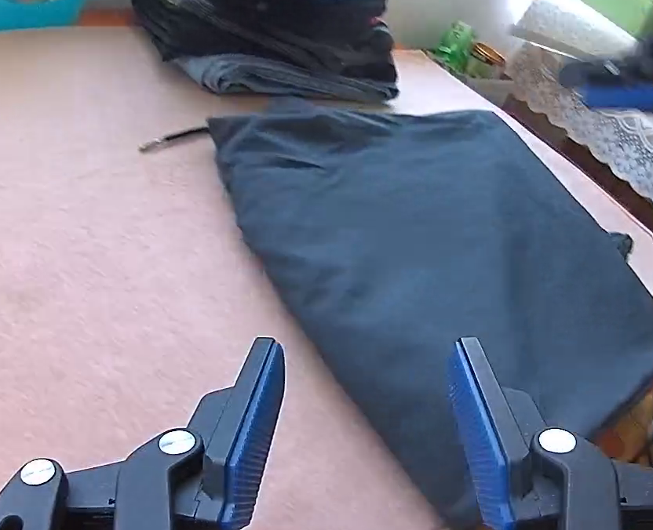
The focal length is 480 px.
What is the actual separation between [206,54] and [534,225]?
0.974 ft

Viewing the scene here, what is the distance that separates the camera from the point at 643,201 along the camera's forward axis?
2.936 feet

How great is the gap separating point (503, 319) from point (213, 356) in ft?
0.48

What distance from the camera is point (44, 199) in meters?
0.24

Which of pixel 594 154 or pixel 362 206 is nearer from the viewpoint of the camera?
pixel 362 206

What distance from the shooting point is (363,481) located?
0.18m

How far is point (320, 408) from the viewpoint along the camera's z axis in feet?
0.67

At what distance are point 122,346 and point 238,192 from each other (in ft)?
0.37

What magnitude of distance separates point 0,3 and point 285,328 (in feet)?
1.41

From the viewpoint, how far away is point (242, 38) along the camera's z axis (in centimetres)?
37.6

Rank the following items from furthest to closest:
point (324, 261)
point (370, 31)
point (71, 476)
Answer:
1. point (370, 31)
2. point (324, 261)
3. point (71, 476)

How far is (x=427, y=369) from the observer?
21.1cm

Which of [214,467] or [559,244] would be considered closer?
[214,467]

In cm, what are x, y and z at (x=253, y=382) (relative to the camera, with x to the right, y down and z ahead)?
(-1.5, 2.4, 9.7)

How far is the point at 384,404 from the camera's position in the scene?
0.20 meters

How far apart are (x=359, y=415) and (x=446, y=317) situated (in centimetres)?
6.7

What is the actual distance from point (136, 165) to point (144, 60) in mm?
175

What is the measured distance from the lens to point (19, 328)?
0.18m

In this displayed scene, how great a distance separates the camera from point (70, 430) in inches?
6.23

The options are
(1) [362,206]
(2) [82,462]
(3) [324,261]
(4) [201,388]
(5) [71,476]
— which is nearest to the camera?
(5) [71,476]

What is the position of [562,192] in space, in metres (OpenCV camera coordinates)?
(0.174, -0.052, 0.324)

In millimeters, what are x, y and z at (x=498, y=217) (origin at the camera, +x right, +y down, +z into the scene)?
(109, -29, 293)

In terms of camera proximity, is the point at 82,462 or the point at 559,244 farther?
the point at 559,244
